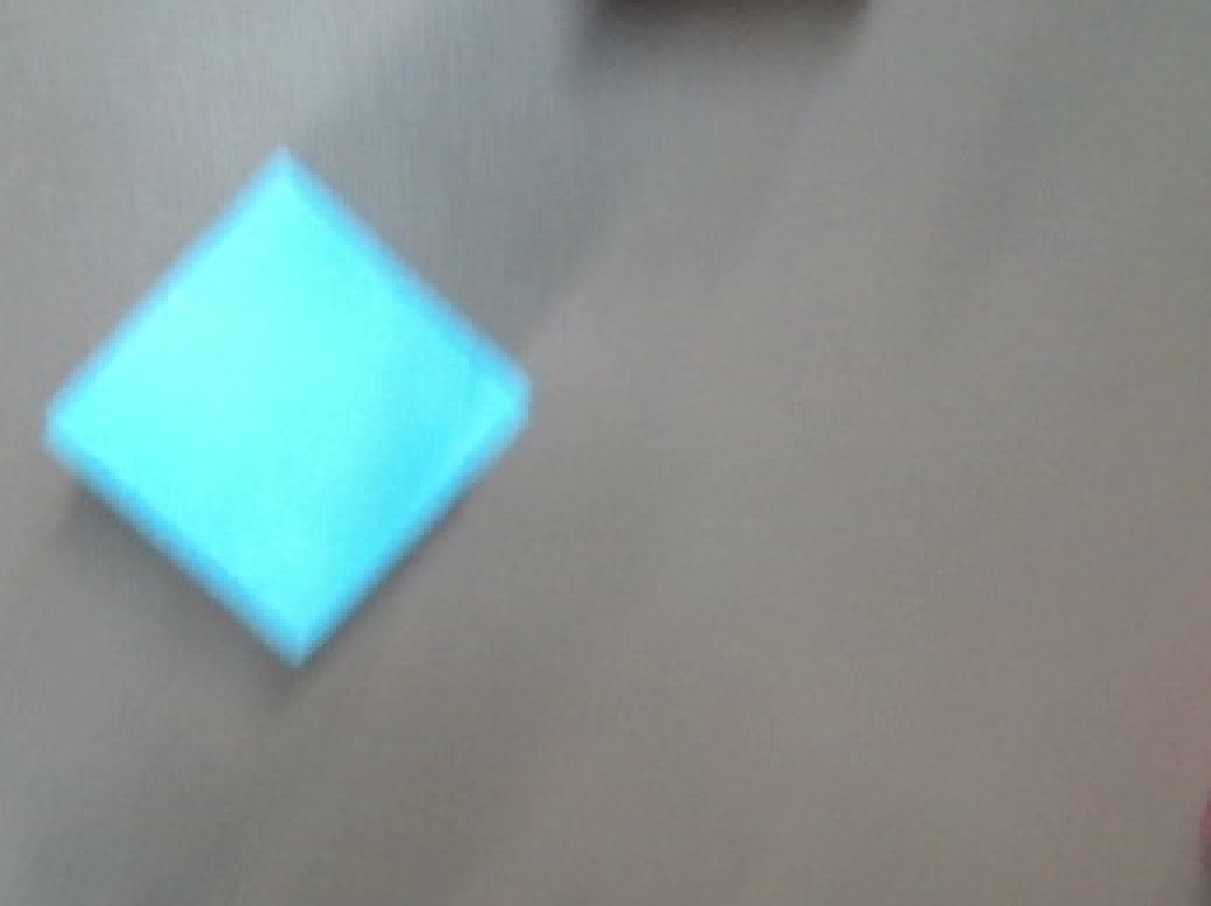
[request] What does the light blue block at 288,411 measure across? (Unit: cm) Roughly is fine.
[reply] 6 centimetres or so.
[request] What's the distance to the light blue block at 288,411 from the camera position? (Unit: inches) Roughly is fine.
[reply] Its depth is about 9 inches.
